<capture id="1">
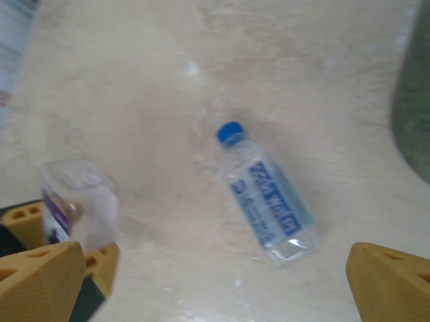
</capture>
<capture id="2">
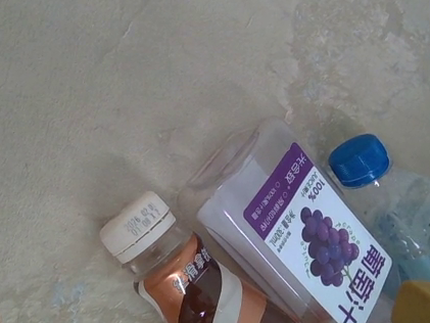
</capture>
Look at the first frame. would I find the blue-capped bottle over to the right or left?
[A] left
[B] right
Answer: B
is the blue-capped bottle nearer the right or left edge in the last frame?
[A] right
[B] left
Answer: A
